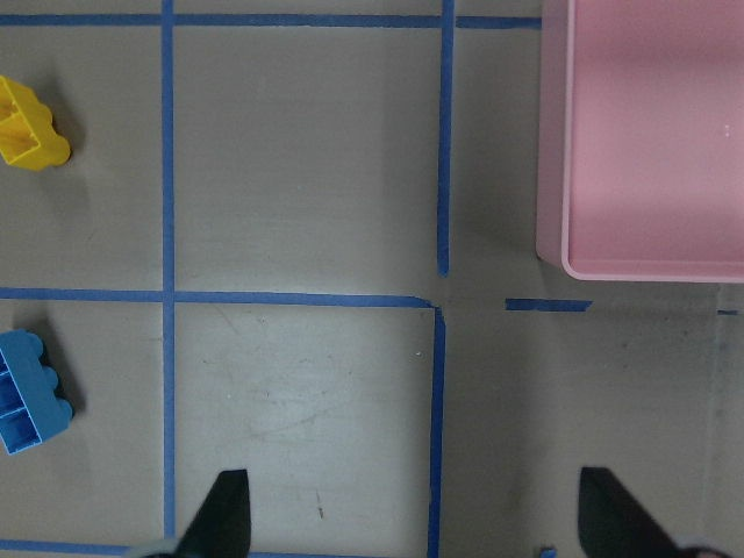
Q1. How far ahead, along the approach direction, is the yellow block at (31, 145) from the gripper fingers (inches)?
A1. ~11.4 inches

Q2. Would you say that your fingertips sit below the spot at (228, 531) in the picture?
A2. no

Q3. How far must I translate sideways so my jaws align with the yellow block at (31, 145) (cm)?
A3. left: 29.1 centimetres

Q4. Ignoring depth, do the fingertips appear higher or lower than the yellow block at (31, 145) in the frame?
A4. lower

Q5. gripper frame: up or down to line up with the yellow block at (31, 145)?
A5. up

